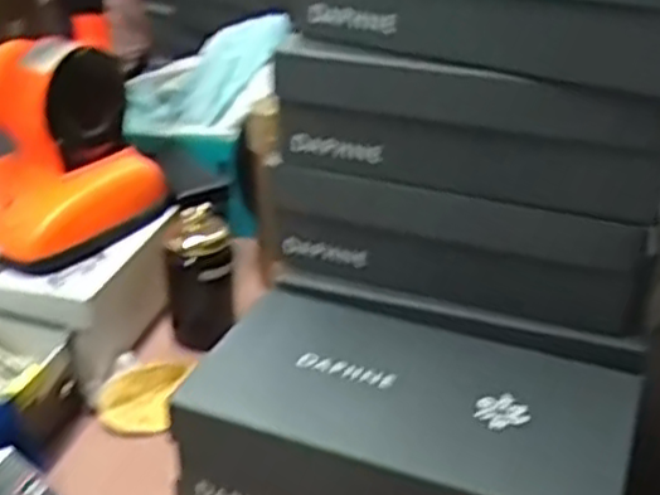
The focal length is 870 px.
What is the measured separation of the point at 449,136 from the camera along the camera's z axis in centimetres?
63.4

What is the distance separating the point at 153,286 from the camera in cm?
93.1

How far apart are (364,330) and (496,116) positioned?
0.188 meters

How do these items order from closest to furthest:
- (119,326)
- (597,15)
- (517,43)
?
(597,15), (517,43), (119,326)

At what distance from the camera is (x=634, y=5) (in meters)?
0.529

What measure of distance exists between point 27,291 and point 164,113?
0.413 meters

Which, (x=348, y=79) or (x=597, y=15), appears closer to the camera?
(x=597, y=15)

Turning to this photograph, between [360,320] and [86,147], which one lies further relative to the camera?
[86,147]

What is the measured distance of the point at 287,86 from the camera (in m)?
0.680

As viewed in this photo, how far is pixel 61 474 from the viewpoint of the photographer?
0.889 m

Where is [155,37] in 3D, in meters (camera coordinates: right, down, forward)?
(-0.304, -0.366, 1.503)

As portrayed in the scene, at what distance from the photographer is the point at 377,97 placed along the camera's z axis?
0.641 metres

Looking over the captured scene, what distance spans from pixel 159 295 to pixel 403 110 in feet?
1.366

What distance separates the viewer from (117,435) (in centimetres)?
84.5

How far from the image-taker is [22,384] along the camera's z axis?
2.543ft

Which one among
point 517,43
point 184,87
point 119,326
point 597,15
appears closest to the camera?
point 597,15

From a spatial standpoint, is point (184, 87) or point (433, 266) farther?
point (184, 87)

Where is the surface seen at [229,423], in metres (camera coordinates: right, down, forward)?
(-0.067, 0.118, 0.576)

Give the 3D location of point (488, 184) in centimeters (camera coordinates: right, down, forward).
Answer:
(11.6, -4.6, 63.9)

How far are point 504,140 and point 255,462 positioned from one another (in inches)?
11.23

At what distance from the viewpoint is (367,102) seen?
64.8 cm

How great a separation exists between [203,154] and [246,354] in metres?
0.553

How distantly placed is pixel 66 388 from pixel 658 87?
604mm
